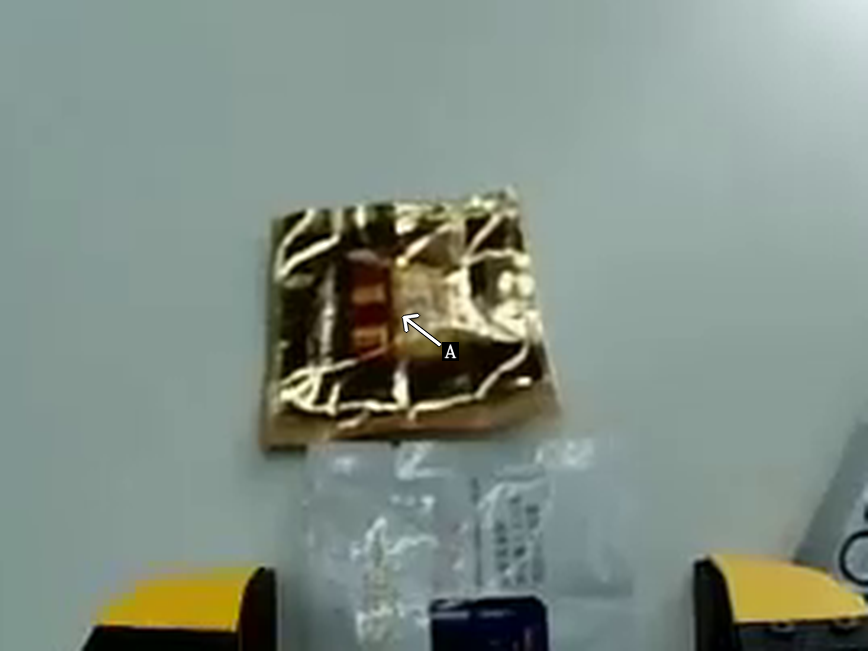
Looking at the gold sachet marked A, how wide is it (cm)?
6.1

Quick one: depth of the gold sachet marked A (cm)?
15.2

